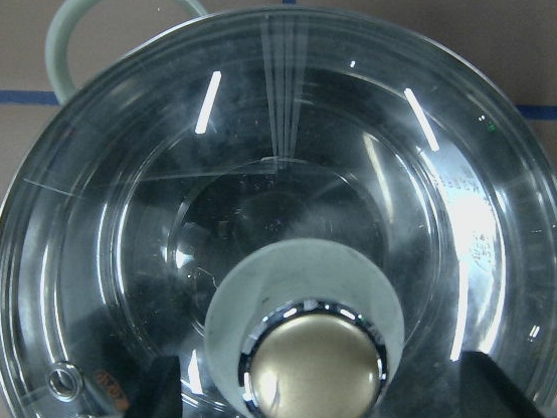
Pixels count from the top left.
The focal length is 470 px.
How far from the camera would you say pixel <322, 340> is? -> 13.4 cm
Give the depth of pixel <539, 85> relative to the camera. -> 31.6 cm
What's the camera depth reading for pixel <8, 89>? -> 30.0 cm
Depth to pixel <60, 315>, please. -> 20.5 cm
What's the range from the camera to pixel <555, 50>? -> 31.3 cm
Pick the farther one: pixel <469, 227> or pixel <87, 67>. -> pixel <87, 67>
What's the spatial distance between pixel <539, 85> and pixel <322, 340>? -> 27.6 cm
